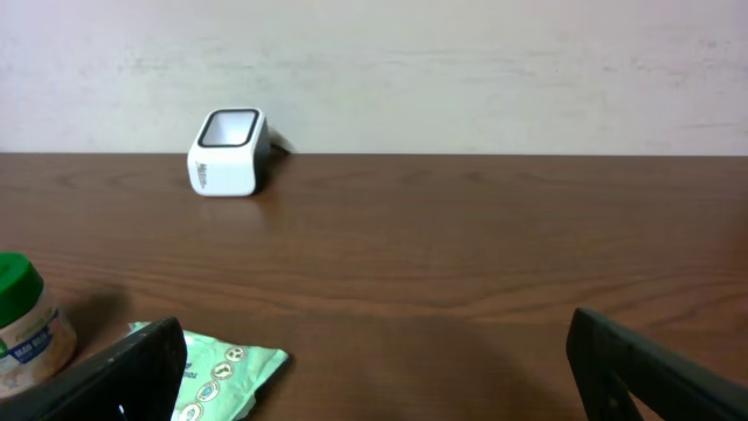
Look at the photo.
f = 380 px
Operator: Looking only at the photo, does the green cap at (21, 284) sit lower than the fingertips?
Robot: no
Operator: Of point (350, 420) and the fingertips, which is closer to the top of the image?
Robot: the fingertips
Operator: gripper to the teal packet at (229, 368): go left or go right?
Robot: left
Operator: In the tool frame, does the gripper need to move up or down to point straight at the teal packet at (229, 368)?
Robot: down
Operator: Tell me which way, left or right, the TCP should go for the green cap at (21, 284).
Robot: left
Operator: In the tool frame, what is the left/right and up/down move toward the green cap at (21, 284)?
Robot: left 0.233 m and down 0.079 m
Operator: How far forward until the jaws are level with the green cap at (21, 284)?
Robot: 0.133 m
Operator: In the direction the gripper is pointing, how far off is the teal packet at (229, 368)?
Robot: 0.112 m
